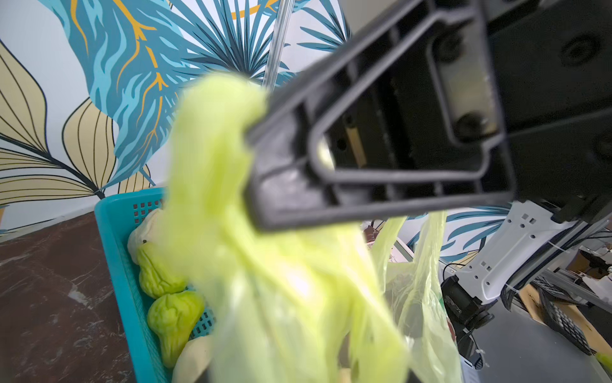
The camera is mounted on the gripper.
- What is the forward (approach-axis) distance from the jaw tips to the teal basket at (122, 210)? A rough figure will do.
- 10 in
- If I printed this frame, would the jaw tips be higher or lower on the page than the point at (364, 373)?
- higher
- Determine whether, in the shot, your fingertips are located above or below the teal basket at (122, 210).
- below
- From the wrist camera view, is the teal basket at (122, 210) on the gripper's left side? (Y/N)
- Y
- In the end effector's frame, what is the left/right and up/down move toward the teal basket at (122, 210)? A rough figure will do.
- left: 12 in, down: 4 in
